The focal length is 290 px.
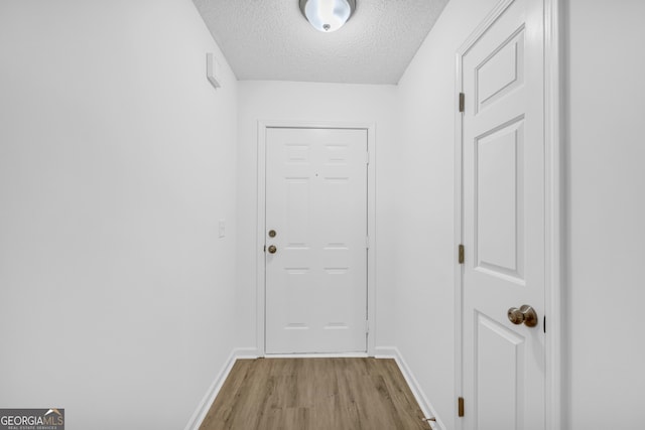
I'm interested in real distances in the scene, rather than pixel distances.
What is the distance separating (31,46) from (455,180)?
1.63 meters

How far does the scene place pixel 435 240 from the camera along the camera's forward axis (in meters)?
1.79

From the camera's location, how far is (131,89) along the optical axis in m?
1.10

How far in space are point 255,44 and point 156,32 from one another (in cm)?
95

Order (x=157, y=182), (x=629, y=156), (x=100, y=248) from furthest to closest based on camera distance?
1. (x=157, y=182)
2. (x=100, y=248)
3. (x=629, y=156)

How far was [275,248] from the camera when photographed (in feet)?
8.55

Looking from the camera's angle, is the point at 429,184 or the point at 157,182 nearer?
the point at 157,182

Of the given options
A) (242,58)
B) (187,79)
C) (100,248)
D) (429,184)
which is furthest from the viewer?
(242,58)

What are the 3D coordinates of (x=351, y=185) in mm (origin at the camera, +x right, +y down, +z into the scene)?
(260, -264, 2656)

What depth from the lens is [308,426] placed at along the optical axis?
5.69 ft

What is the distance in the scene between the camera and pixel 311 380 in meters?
2.22

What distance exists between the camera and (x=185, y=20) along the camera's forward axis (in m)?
1.57

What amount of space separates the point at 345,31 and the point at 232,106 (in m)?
1.08

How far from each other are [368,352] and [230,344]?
46.9 inches

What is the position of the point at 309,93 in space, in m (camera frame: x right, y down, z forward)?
(-0.11, -1.09, 2.63)

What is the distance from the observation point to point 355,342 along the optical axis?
2637 mm

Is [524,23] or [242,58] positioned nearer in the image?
[524,23]

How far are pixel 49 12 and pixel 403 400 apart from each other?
98.5 inches

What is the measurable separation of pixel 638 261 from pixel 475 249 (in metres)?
0.69

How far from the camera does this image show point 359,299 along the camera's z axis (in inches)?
104

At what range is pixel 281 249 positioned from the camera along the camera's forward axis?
104 inches

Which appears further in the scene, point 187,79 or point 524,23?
point 187,79

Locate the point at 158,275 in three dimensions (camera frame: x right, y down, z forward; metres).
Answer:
(-0.73, 0.27, 1.31)
